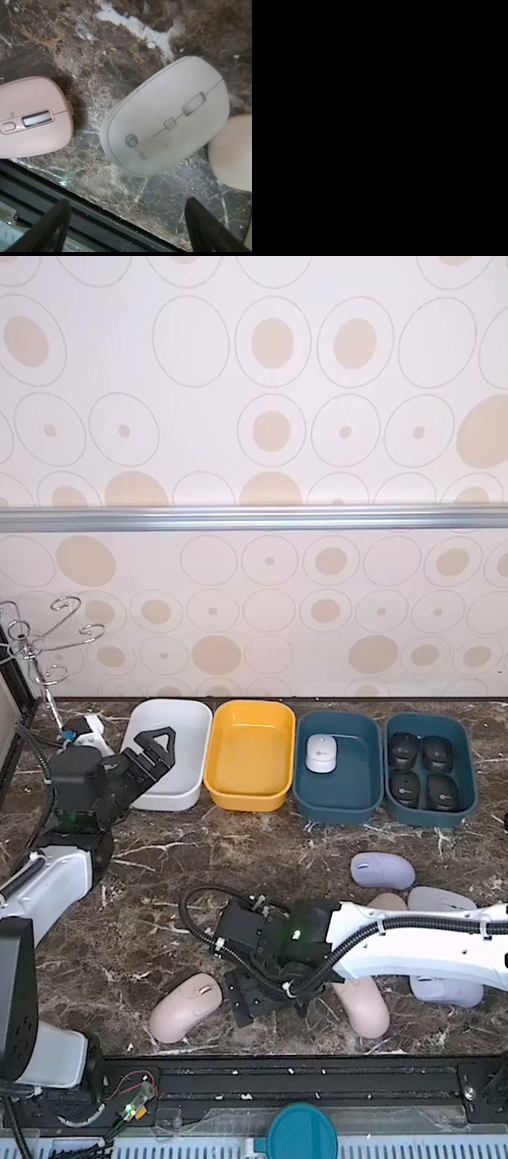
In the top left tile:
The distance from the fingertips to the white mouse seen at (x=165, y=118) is 6.0 centimetres.
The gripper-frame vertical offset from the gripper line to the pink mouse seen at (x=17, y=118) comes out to 4.6 centimetres up.
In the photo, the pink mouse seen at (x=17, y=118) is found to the left of the gripper.
